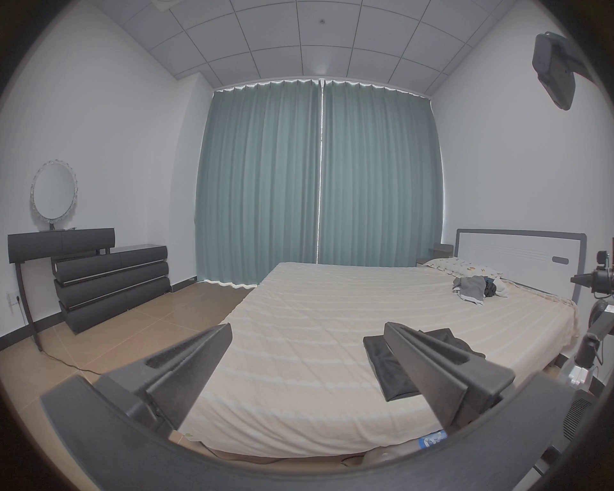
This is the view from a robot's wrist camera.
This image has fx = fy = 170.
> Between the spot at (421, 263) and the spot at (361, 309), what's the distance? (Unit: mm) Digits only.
1728
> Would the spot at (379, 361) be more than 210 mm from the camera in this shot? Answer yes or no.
yes
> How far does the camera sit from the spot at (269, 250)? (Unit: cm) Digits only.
199.1
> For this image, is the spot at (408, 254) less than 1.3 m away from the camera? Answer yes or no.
no
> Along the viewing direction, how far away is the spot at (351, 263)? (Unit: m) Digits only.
1.949
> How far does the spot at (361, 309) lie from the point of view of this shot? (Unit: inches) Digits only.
26.6
